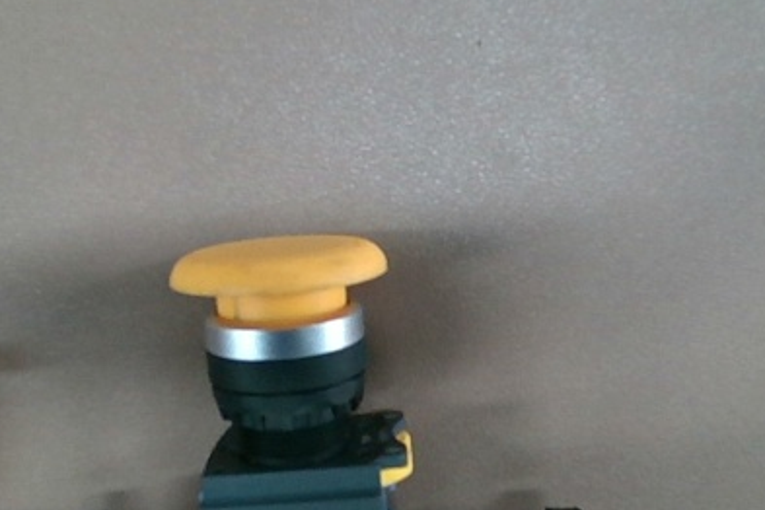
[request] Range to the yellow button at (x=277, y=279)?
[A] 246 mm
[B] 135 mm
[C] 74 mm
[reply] [B]
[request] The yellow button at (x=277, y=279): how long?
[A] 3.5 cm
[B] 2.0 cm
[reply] [A]
